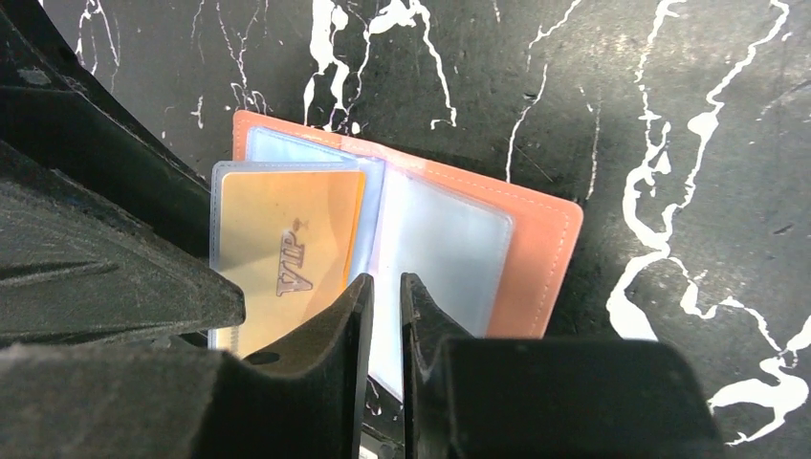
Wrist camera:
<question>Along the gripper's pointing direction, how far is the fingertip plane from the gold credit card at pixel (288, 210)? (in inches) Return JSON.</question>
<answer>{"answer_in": 0.8}</answer>
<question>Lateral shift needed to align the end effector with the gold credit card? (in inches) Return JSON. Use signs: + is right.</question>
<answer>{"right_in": -1.3}</answer>
